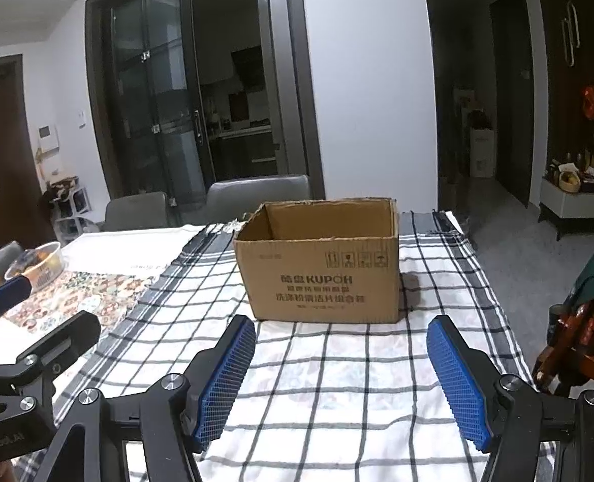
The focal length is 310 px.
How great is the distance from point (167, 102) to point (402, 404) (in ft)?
6.522

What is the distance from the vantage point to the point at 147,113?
5.826ft

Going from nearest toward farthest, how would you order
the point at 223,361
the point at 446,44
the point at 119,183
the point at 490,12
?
1. the point at 223,361
2. the point at 119,183
3. the point at 490,12
4. the point at 446,44

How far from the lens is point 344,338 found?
0.444 m

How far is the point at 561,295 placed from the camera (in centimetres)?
126.3

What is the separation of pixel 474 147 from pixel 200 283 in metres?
3.428

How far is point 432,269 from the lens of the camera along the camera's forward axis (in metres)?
0.554

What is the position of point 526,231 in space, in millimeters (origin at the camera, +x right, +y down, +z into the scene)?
(1748, -67, 1935)

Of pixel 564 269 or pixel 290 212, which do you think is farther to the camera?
pixel 564 269

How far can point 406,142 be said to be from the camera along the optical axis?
142.5 cm

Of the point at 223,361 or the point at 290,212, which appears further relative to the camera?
the point at 290,212

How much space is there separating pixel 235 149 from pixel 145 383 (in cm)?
360.2

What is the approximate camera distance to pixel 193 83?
1610 mm

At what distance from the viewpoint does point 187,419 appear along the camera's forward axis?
74mm

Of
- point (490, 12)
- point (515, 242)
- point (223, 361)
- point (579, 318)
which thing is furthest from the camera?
point (490, 12)

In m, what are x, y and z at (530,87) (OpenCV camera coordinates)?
(1.971, -1.348, 1.905)

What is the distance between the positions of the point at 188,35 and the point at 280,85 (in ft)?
2.181

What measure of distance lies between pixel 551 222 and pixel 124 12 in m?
3.645

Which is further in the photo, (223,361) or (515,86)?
(515,86)

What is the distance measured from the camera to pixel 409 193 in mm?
1541

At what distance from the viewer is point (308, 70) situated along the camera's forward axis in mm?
1372

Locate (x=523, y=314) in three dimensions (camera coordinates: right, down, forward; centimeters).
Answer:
(112.2, 38.5, 124.6)

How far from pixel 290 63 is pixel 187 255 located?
1198 millimetres
